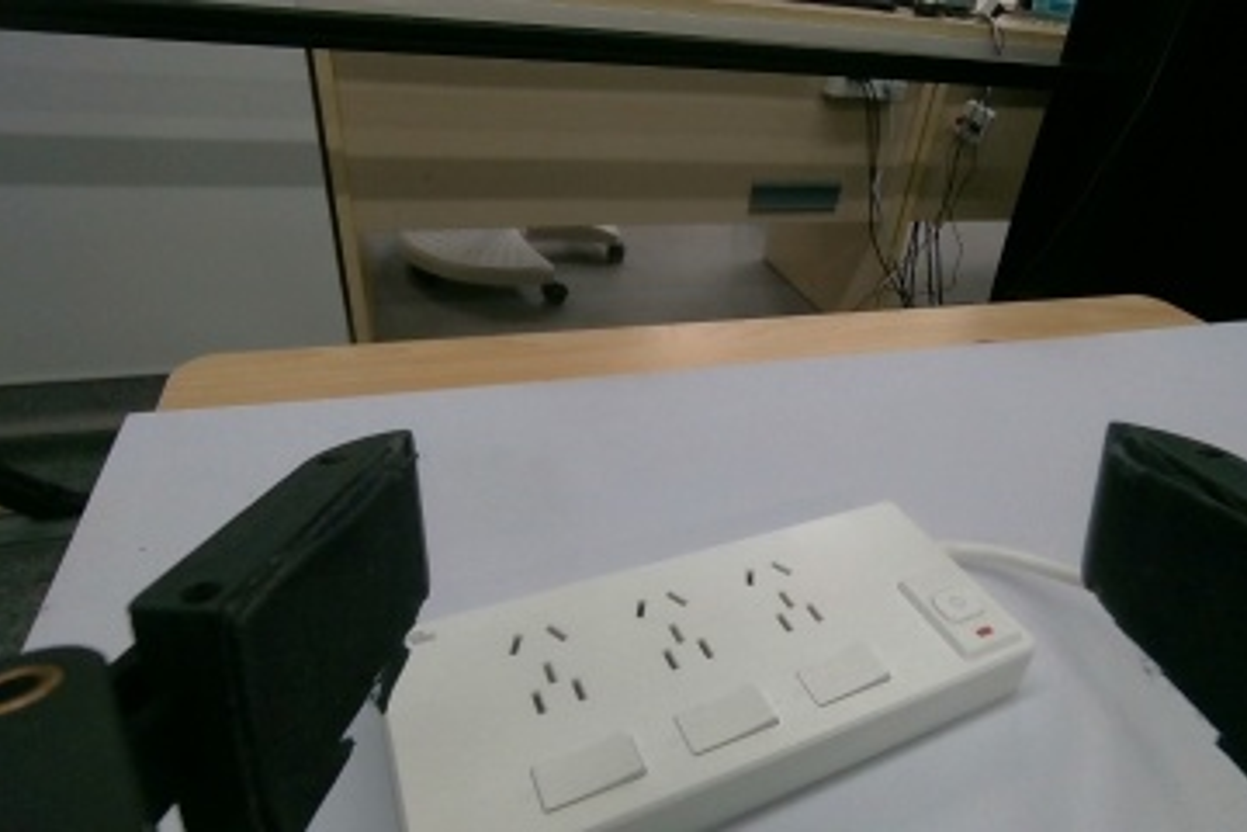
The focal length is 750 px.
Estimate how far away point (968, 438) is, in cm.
41.9
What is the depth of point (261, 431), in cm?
36.1
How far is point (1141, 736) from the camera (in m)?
0.266
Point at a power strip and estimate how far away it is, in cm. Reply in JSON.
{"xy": [646, 698], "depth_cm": 23.0}
